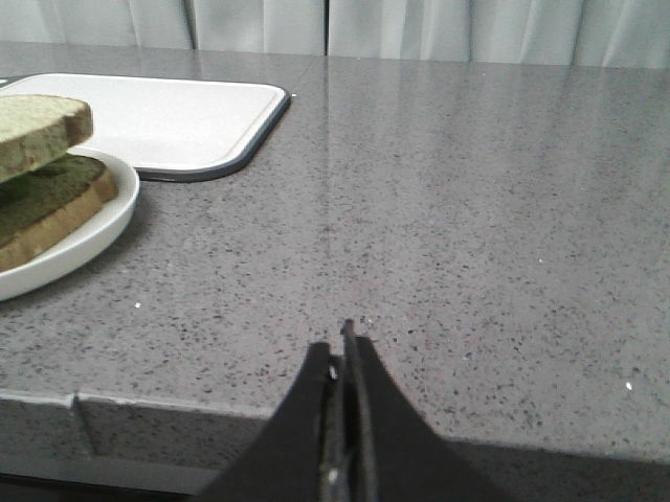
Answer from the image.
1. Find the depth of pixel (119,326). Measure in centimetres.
about 24.5 cm
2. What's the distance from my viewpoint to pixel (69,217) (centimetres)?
about 30.5 cm
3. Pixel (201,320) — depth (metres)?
about 0.249 m
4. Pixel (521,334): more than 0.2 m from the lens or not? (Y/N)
Y
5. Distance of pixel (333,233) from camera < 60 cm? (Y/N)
Y
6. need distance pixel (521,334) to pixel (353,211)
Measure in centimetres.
about 14.1 cm
